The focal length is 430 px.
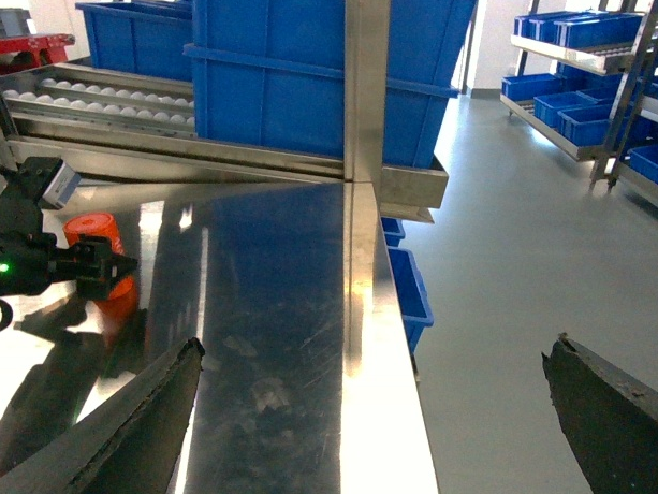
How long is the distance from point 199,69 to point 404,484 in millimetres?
712

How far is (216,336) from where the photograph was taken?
408mm

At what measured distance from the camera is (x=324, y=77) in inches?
29.30

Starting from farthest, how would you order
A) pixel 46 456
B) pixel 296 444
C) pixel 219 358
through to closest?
pixel 219 358 > pixel 296 444 > pixel 46 456

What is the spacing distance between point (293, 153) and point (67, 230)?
441 millimetres

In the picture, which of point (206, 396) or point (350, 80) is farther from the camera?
point (350, 80)

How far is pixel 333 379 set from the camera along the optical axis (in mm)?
359

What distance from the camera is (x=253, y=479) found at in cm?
28.2

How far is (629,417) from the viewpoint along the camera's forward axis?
7.2 centimetres

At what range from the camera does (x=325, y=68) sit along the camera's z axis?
73.1 centimetres

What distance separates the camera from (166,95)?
1141mm

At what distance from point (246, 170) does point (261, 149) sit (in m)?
0.05

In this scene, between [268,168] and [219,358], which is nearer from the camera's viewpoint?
[219,358]

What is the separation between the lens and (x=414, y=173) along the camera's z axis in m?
0.79

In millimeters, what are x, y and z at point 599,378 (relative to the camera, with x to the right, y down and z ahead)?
(51, 25, 79)

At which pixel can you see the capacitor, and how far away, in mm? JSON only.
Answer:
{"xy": [94, 229], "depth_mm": 419}

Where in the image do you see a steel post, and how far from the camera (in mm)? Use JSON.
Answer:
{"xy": [367, 84], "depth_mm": 664}

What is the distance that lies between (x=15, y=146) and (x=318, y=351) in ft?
2.26

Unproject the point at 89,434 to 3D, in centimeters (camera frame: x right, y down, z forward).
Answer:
(-4.0, 3.1, 7.1)
